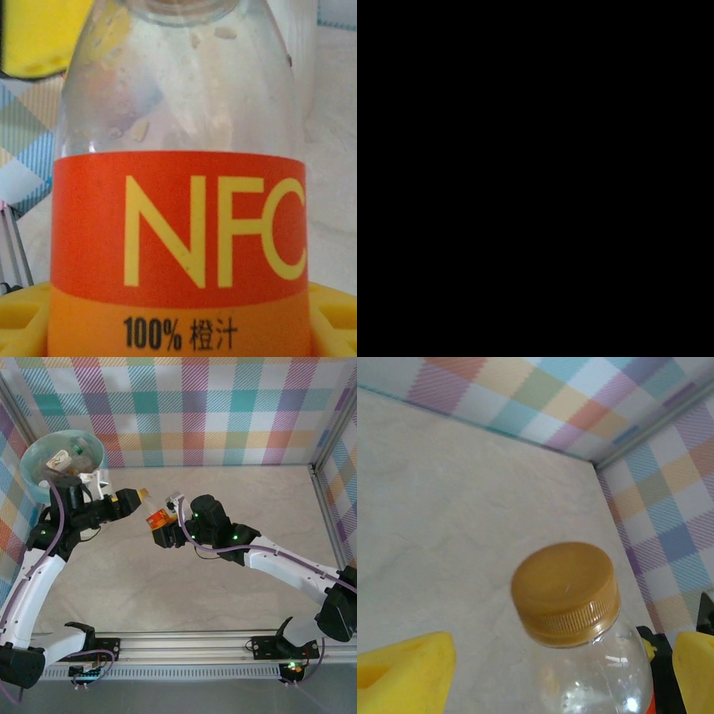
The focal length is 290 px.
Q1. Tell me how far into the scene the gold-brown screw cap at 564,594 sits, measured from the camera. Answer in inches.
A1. Estimated at 4 inches.

